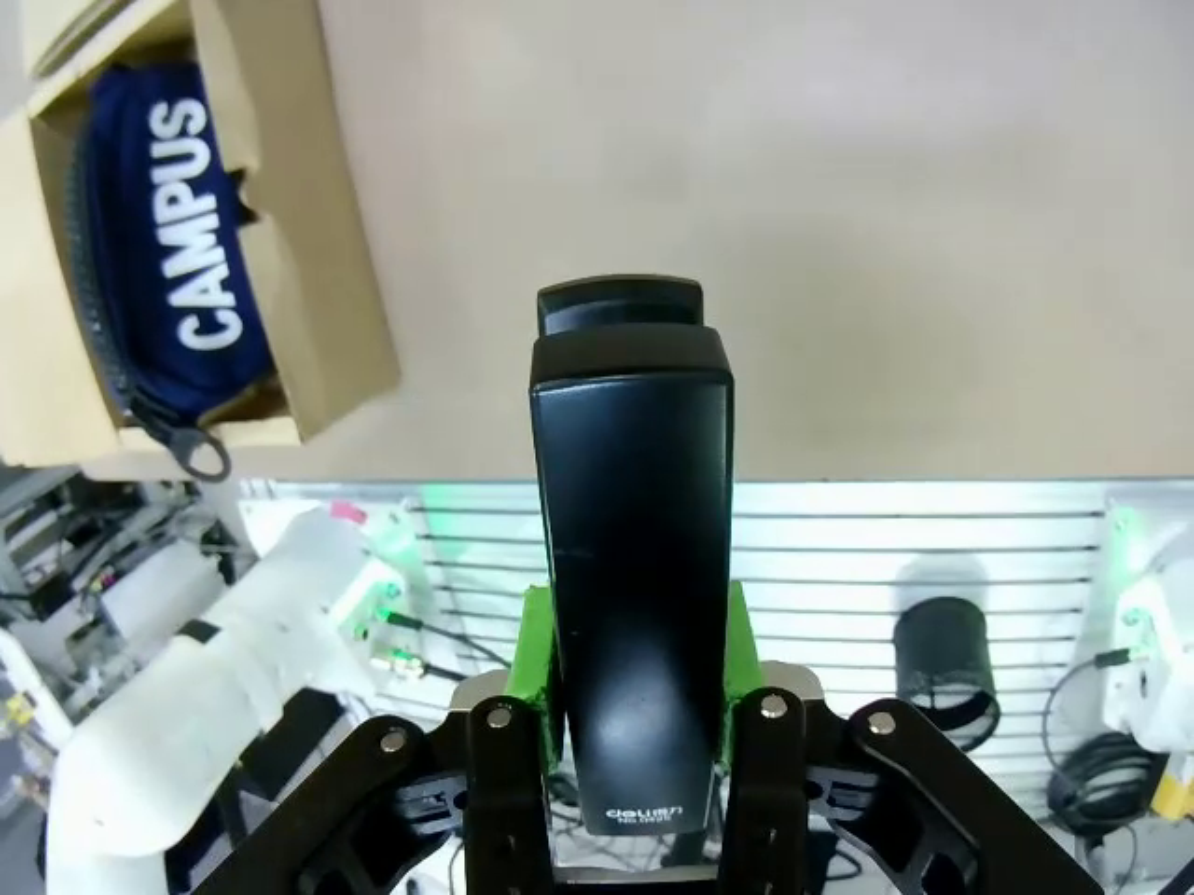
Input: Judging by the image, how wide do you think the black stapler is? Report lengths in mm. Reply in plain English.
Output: In reality, the black stapler is 27 mm wide.
